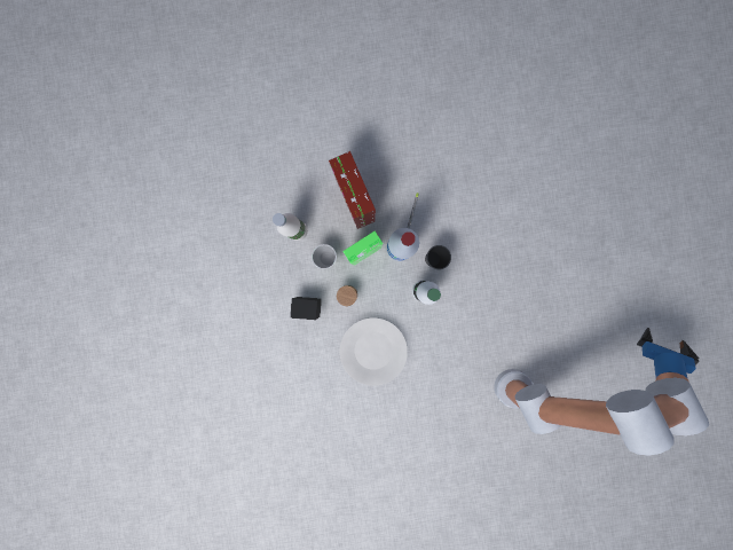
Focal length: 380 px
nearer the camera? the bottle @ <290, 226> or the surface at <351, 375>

The bottle @ <290, 226>.

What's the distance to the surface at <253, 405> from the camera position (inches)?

44.9 in.

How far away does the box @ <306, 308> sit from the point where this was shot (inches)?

41.5 in.

